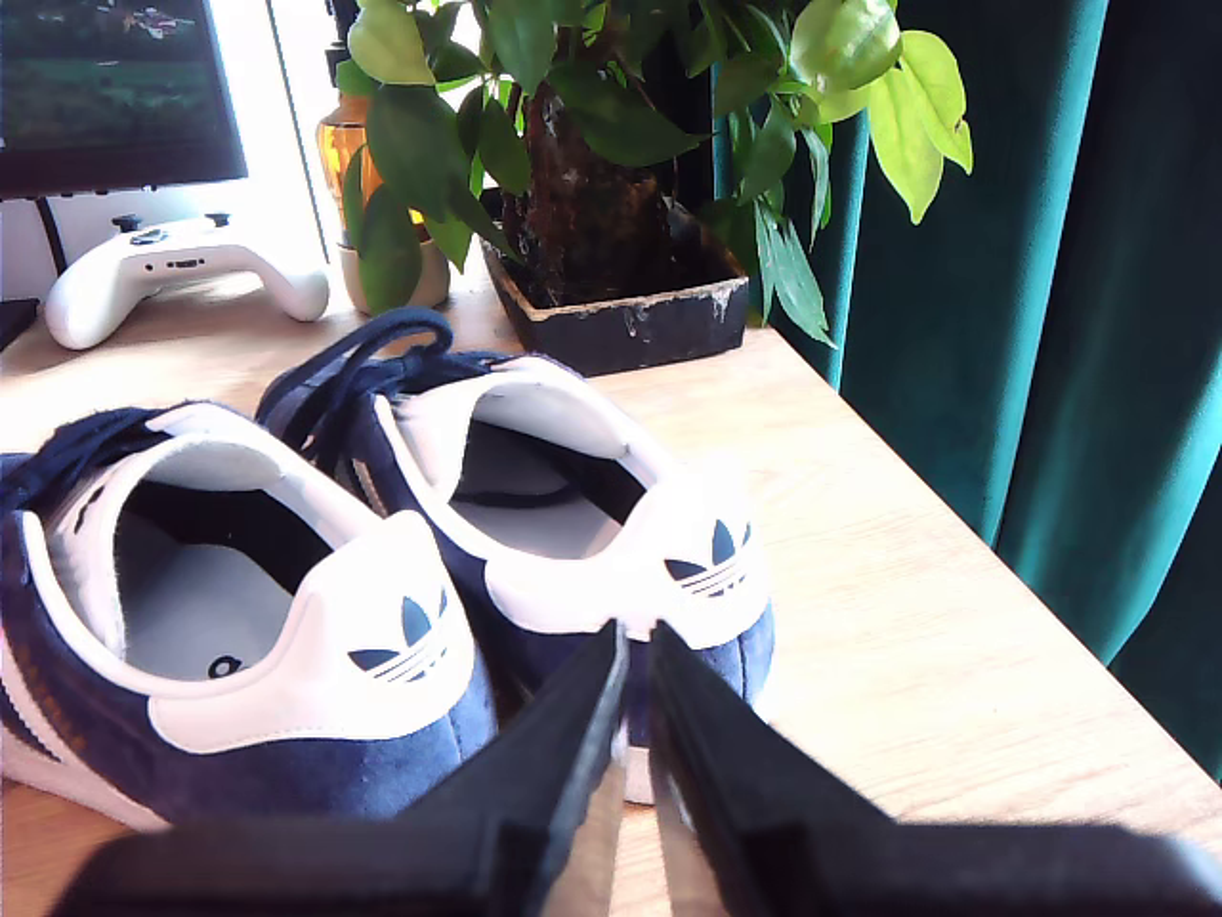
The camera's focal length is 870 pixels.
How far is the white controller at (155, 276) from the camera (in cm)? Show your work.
Actual size ~ 14.8 cm
Edge pixels: (51, 290), (310, 257)
Size in pixels = sqrt((310 - 51)**2 + (290 - 257)**2) = 261 px
Distance = focal length * actual size / size in pixels = 870 * 14.8 / 261 = 49.3 cm
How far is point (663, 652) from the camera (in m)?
0.117
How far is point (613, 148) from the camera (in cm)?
42.5
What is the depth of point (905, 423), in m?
0.705
